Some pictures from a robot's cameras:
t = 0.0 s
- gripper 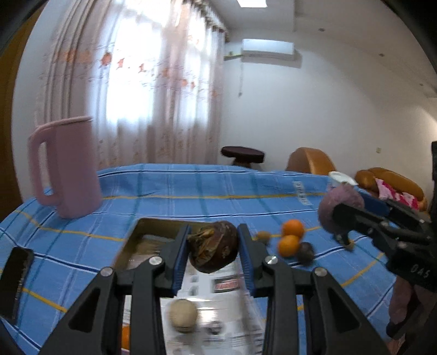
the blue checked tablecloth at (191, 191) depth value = 0.425 meters
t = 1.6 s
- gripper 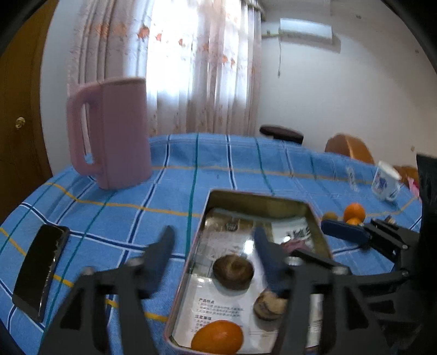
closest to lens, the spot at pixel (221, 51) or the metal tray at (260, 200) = the metal tray at (260, 200)
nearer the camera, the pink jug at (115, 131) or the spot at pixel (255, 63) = the pink jug at (115, 131)
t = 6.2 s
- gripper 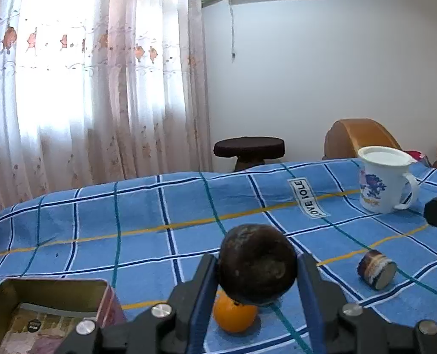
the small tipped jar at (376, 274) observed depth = 0.206 meters
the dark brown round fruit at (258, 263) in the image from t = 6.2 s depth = 0.108 meters
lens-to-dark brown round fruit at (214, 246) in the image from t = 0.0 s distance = 0.098 meters
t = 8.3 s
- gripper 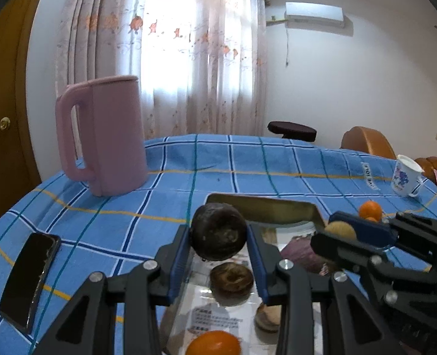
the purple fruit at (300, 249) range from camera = 0.151 meters
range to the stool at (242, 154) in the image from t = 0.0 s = 2.077 meters
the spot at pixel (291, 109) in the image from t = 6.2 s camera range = 2.399 meters
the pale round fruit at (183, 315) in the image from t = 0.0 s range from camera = 0.124 meters
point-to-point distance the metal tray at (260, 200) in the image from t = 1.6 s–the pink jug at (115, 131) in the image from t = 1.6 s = 0.270 meters
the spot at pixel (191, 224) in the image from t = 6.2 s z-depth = 0.390 meters
